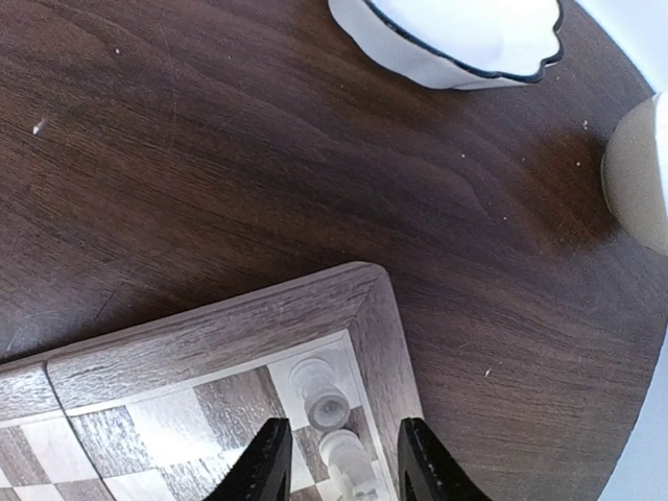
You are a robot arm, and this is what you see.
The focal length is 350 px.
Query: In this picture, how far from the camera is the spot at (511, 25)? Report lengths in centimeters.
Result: It's 16.0 centimeters away.
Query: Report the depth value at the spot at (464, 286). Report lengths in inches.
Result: 6.9 inches.
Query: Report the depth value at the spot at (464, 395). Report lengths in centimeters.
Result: It's roughly 17.6 centimeters from the lens.
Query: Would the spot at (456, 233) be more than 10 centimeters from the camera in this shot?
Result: yes
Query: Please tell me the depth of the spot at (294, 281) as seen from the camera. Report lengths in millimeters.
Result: Depth: 143 millimeters.
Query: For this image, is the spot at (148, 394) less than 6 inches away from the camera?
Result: yes
